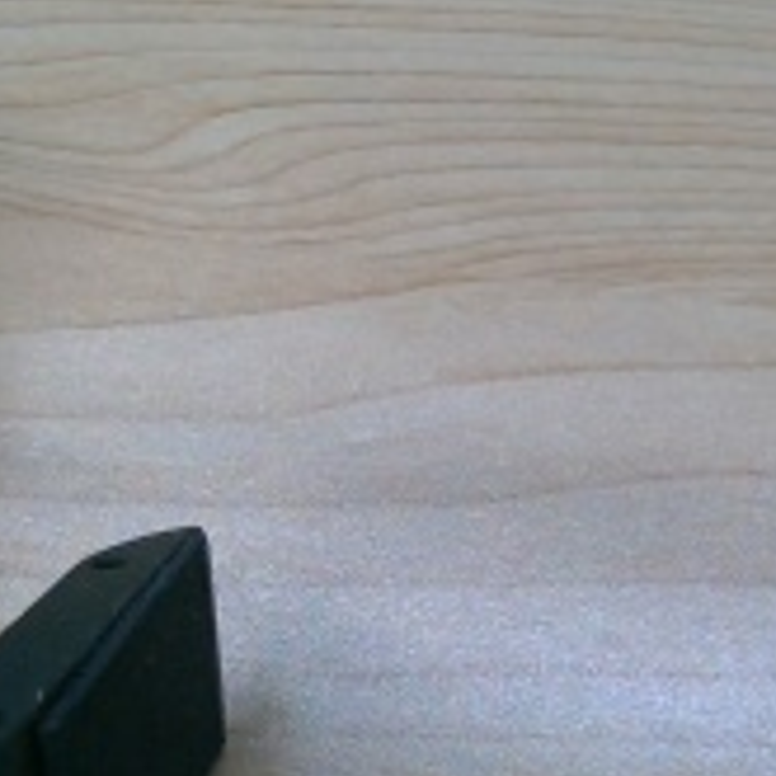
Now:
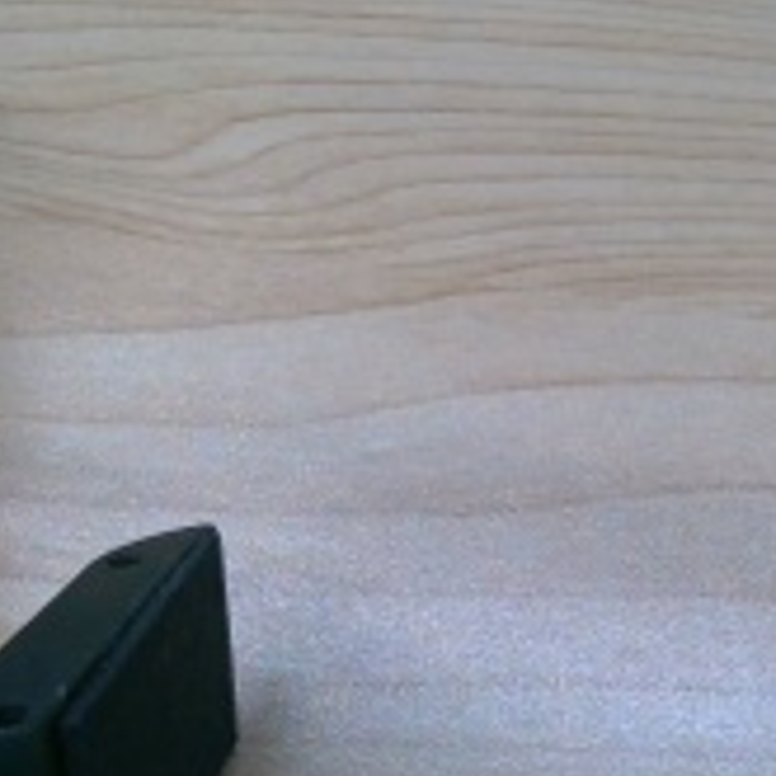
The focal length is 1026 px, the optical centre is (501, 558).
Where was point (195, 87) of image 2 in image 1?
[171, 81]
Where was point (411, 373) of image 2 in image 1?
[390, 364]
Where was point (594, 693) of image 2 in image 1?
[576, 681]
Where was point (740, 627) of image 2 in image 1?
[722, 613]
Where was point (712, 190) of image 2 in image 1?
[691, 177]
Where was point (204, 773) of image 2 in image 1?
[184, 765]
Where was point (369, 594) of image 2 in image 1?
[350, 585]
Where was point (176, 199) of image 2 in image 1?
[153, 194]
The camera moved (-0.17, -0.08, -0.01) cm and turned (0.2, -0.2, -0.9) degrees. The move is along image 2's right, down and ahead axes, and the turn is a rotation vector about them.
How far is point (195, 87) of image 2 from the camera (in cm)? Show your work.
Same point in image 1: (171, 81)
Lens distortion: small
Without the rotation = (171, 81) rotated by (-0.2, 0.2, 0.9) degrees = (183, 81)
Parallax in x = 183 - 195 = -12 px
Pixels from centre = 183 - 501 = -318 px
Depth = (focal length * move right - pixels from centre * move ahead) / parallax = (1026 * (-0.17) - (-318) * (-0.01)) / (-12) = (-174.42 - 3.18) / (-12) = -177.6 / (-12) = 14.8 cm
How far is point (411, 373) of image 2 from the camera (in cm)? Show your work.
Same point in image 1: (390, 364)
Lens distortion: small
Without the rotation = (390, 364) rotated by (-0.2, 0.2, 0.9) degrees = (397, 366)
Parallax in x = 397 - 411 = -14 px
Pixels from centre = 397 - 501 = -104 px
Depth = (focal length * move right - pixels from centre * move ahead) / parallax = (1026 * (-0.17) - (-104) * (-0.01)) / (-14) = (-174.42 - 1.04) / (-14) = -175.46 / (-14) = 12.5 cm
